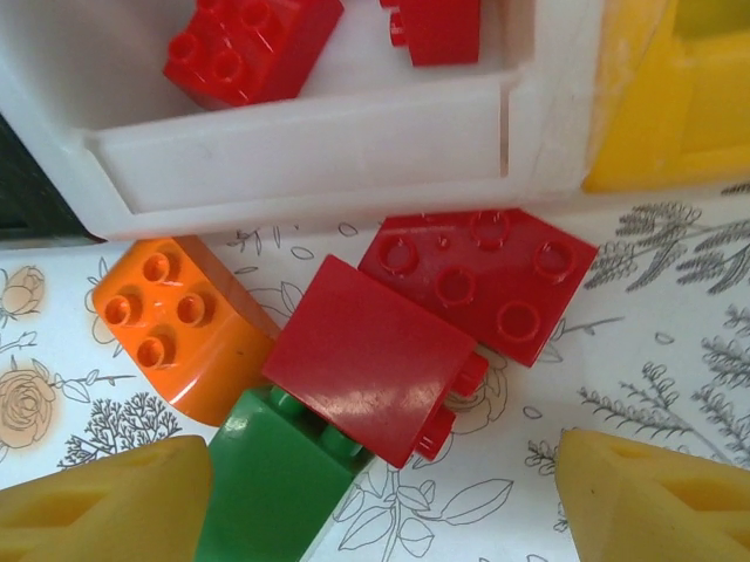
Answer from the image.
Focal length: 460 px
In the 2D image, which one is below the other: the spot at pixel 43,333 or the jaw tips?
the jaw tips
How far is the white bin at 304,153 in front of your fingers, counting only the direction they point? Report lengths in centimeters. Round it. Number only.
3
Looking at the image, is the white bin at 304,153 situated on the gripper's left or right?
left
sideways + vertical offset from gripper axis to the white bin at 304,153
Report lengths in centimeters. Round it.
2 to the left, then 5 up
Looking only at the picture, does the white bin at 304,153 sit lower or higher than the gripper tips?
higher
